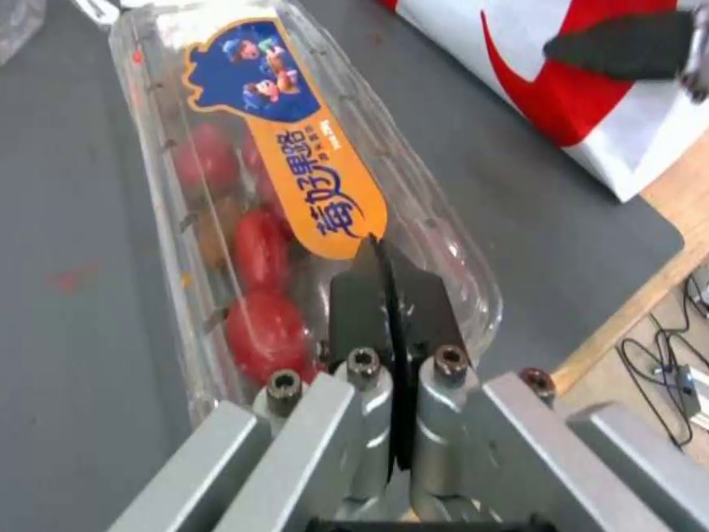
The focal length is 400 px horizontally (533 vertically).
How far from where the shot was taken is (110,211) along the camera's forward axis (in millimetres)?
173

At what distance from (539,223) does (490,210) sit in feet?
0.11

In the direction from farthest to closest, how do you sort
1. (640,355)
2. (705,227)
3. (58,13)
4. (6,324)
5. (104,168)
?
(640,355) → (705,227) → (58,13) → (104,168) → (6,324)

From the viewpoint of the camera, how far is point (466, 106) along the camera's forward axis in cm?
30.0

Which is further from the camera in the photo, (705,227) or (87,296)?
(705,227)

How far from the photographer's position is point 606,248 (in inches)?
9.69

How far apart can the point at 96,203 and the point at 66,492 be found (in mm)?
98

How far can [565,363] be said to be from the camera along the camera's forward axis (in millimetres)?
190

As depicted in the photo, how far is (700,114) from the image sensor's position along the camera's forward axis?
24.8 centimetres

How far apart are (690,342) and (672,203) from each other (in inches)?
52.31

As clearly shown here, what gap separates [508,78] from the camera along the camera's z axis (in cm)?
29.5

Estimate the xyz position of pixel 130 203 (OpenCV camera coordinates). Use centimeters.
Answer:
(-10.3, -2.2, 17.8)

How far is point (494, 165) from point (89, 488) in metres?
0.25

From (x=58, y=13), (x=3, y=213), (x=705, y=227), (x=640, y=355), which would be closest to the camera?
(x=3, y=213)

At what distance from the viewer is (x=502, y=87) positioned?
306 mm

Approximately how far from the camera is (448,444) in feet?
0.30

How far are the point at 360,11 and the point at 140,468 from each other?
0.33m

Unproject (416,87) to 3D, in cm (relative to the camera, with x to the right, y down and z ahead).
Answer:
(4.6, -10.0, 29.7)

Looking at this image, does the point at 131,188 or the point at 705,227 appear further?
the point at 705,227

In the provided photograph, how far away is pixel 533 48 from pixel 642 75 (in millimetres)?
91

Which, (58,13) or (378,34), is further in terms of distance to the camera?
(378,34)

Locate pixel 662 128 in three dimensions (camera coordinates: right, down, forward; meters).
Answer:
(0.191, -0.064, 0.249)

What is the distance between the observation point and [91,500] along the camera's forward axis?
0.12 metres
